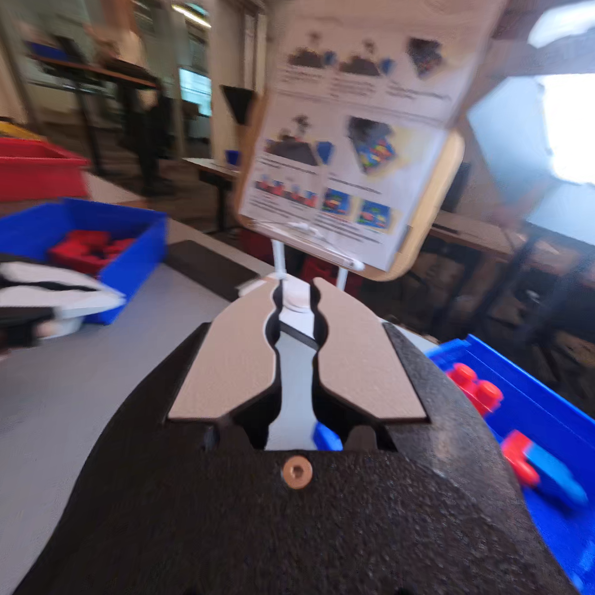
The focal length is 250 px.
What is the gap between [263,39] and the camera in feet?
13.437

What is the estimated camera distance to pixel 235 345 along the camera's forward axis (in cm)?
8.5

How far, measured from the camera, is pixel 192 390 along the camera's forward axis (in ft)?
0.229

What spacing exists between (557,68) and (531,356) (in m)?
2.264

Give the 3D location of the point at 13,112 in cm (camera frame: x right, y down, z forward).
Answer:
(-512.2, -334.8, 450.7)

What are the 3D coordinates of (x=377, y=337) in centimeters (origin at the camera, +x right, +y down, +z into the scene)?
(2.8, 1.4, 8.8)

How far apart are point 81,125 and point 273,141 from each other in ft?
22.083

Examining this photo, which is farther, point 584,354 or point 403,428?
point 584,354

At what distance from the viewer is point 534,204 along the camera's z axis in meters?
0.452

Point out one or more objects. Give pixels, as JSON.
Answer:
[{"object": "blue bin", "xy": [547, 386]}]

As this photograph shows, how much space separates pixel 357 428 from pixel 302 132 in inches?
17.81

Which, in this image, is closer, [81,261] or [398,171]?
[398,171]

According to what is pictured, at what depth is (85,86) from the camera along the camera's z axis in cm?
441.4

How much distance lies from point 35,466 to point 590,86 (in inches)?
26.84

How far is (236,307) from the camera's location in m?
0.103

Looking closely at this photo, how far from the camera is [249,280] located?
1.950 feet

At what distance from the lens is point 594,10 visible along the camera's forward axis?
0.724 feet
